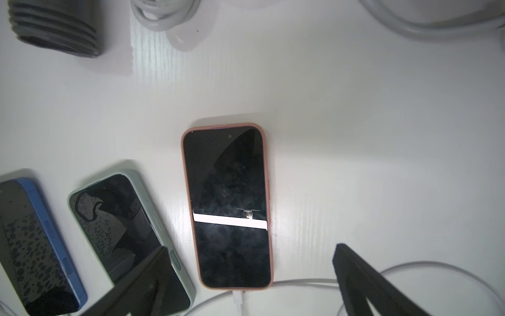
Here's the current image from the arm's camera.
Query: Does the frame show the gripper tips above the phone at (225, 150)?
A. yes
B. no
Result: B
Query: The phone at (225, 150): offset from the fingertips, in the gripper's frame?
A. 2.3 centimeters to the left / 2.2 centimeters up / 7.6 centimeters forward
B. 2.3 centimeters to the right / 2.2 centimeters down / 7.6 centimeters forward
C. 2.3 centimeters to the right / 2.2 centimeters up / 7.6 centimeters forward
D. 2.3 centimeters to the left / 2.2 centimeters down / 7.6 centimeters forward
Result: A
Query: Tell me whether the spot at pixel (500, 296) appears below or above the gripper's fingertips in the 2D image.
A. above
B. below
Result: B
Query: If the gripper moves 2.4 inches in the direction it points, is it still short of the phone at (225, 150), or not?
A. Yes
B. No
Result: A
